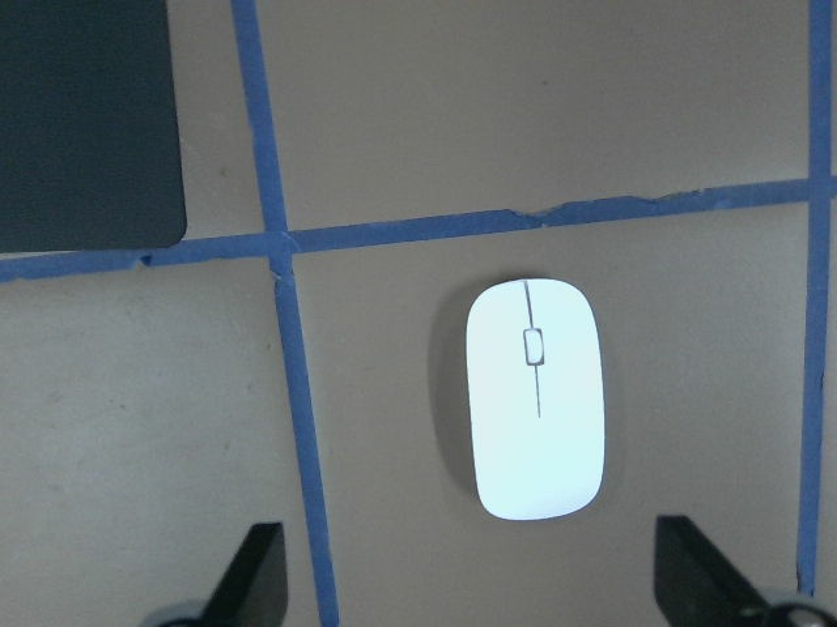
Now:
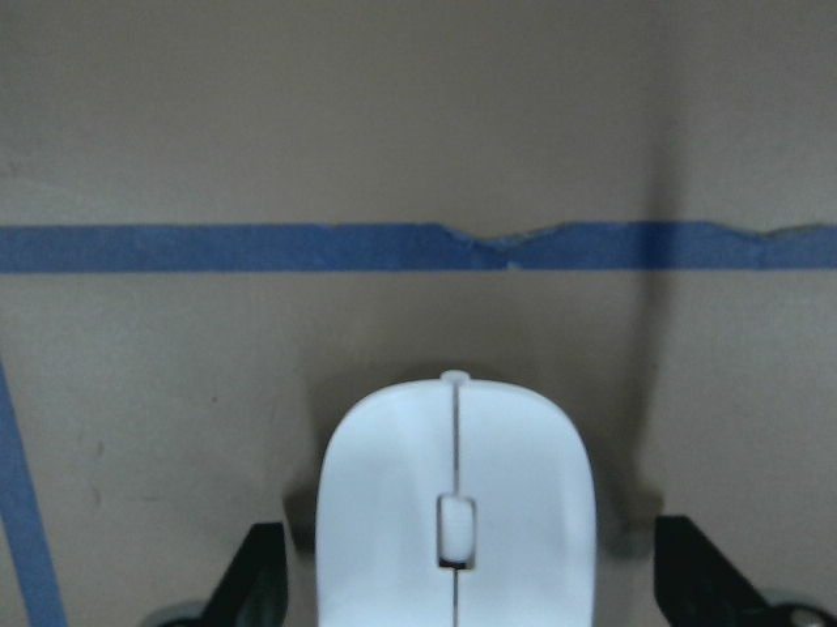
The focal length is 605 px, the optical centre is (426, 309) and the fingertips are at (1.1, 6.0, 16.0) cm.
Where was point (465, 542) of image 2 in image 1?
[539, 351]
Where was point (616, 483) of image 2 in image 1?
[603, 329]
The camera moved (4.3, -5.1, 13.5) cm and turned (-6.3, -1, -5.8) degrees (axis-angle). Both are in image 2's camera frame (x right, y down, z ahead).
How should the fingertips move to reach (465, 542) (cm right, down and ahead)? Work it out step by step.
Same point in image 1: (539, 351)
Lens distortion: small
Without the rotation = (539, 351) rotated by (6.3, 1, 5.8) degrees = (548, 296)
Parallax in y = 296 − 542 = -246 px
Pixels from centre = 296 − 309 = -13 px
Depth = (focal length × move down − pixels from centre × move ahead) / parallax = (605 × (-5.1) − (-13) × 13.5) / (-246) = (-3085.5 − (-175.5)) / (-246) = -2910 / (-246) = 11.8 cm
Right of the camera = (x − centre x) × depth / focal length = (465 − 426) × 11.8 / 605 = 0.8 cm
Down from the camera = (y − centre y) × depth / focal length = (542 − 309) × 11.8 / 605 = 4.5 cm
From the fingertips = (right, down, depth) − fingertips = (0.8, 4.5, 11.8) − (1.1, 6.0, 16.0) = (-0.3, -1.5, -4.2) cm
If I closed now, would that point be between the fingertips? no
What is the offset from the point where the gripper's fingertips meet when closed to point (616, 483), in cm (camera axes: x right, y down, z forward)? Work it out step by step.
Same point in image 1: (603, 329)
Lens distortion: small
Without the rotation = (603, 329) rotated by (6.3, 1, 5.8) degrees = (615, 281)
Parallax in y = 281 − 483 = -202 px
Pixels from centre = 281 − 309 = -28 px
Depth = (focal length × move down − pixels from centre × move ahead) / parallax = (605 × (-5.1) − (-28) × 13.5) / (-202) = (-3085.5 − (-378)) / (-202) = -2707.5 / (-202) = 13.4 cm
Right of the camera = (x − centre x) × depth / focal length = (616 − 426) × 13.4 / 605 = 4.2 cm
Down from the camera = (y − centre y) × depth / focal length = (483 − 309) × 13.4 / 605 = 3.9 cm
From the fingertips = (right, down, depth) − fingertips = (4.2, 3.9, 13.4) − (1.1, 6.0, 16.0) = (3.1, -2.1, -2.6) cm
If I closed now, would that point be between the fingertips? no
